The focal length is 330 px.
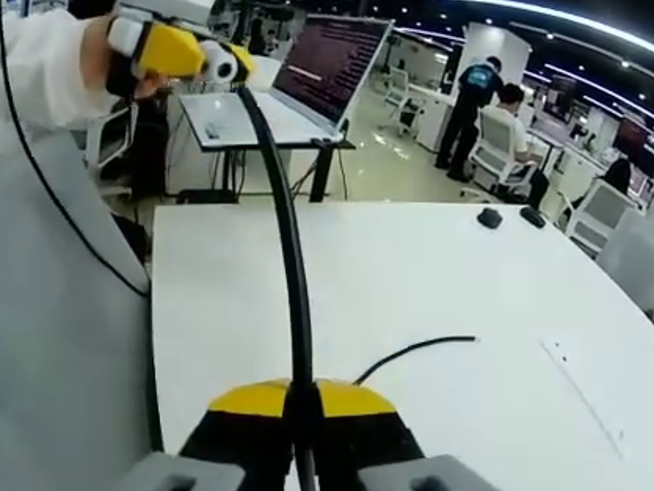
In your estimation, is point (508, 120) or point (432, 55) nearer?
point (508, 120)

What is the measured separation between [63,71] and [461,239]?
759 millimetres

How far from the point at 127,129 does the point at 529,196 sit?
10.485 ft

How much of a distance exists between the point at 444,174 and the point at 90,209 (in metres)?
3.60

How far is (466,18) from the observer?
14.609 feet

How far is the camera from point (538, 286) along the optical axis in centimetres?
62.4

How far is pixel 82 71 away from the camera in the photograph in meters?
0.20

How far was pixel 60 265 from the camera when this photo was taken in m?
0.23

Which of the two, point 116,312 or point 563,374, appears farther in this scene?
point 563,374

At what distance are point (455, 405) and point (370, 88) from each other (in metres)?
5.81

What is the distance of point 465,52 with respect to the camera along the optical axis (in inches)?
185.97

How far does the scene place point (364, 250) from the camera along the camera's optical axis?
0.58 m

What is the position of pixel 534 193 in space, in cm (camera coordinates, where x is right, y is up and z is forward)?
(193.9, 46.3, 262.8)

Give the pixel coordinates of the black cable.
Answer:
[284, 248]

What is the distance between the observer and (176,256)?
45.8 centimetres

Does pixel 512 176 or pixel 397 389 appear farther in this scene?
pixel 512 176

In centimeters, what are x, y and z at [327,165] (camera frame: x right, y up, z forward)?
(0.1, 19.4, 78.9)

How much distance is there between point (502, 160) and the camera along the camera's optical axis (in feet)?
7.93
